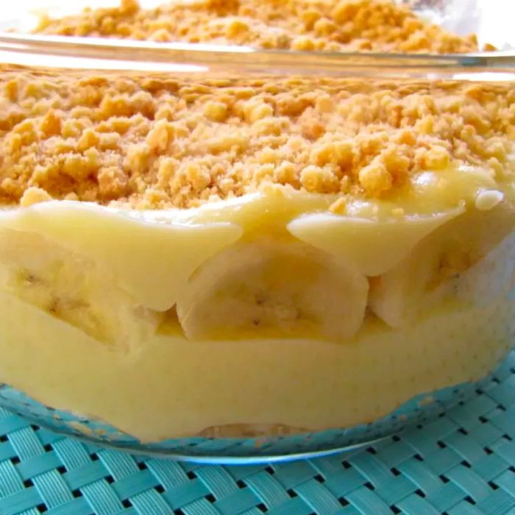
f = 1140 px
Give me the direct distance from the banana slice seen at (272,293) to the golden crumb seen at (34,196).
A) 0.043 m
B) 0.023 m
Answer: A
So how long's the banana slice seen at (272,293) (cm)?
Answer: 3.2 cm
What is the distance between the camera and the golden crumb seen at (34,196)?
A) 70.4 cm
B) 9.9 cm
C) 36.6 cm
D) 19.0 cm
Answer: D
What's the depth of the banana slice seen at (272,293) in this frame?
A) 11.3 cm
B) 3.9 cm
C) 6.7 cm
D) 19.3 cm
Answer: D
